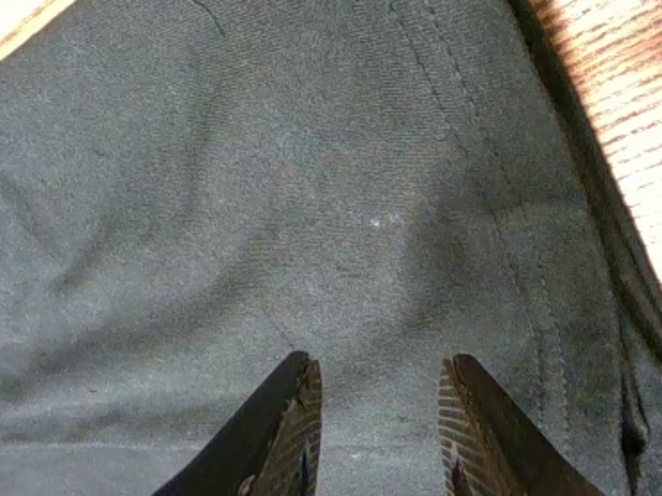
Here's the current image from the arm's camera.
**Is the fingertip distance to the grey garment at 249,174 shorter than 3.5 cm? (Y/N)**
N

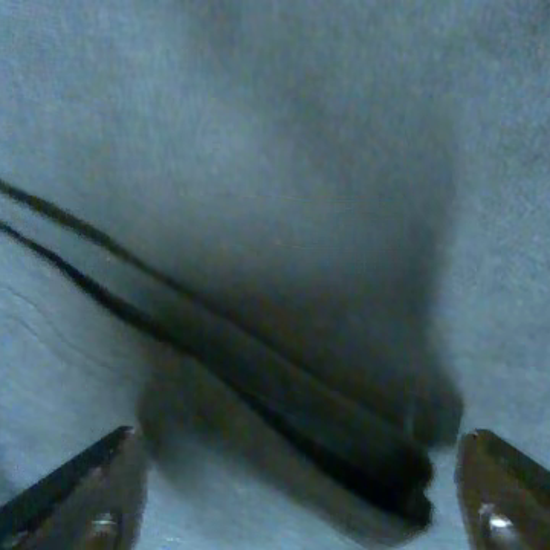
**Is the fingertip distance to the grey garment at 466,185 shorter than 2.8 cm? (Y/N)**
N

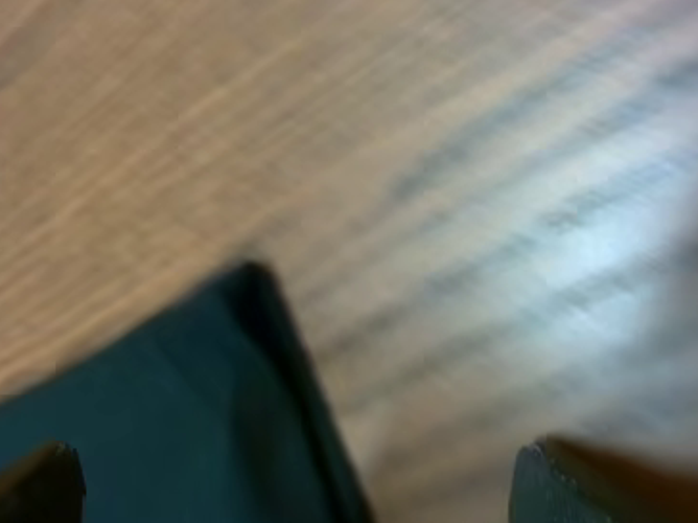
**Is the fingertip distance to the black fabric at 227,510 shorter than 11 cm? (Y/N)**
Y

